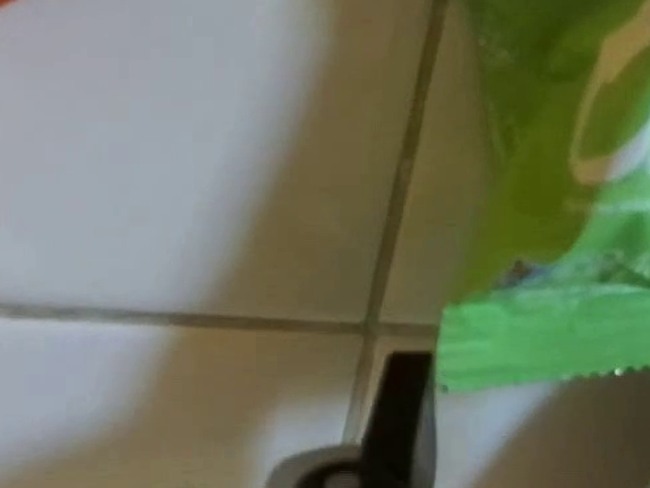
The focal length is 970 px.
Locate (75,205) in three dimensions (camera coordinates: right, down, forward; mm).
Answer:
(-36, -6, 152)

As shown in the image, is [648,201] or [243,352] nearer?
[648,201]

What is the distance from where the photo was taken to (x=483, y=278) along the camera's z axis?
0.476 ft

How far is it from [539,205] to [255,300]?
51 mm

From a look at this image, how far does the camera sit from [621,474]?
200 mm

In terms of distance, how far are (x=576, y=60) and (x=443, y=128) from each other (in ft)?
0.100

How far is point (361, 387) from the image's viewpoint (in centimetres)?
17.6

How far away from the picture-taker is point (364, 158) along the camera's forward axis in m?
0.159

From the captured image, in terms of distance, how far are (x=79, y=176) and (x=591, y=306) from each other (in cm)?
7.9

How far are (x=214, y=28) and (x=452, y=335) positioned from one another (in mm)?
56

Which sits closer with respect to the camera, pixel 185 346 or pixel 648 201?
pixel 648 201

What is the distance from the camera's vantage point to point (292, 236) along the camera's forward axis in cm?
16.1

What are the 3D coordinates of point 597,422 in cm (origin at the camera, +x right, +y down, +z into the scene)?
(5.6, 3.7, 19.3)

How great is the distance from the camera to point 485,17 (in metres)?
0.144

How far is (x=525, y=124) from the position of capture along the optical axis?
147 mm

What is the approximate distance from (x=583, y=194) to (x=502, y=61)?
0.085 feet

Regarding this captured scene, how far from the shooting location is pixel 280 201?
0.159m

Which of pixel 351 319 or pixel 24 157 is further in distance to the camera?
pixel 351 319

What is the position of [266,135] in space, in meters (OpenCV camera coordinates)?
(-0.008, -0.017, 0.154)

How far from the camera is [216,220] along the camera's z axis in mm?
158

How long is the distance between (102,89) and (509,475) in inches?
4.23
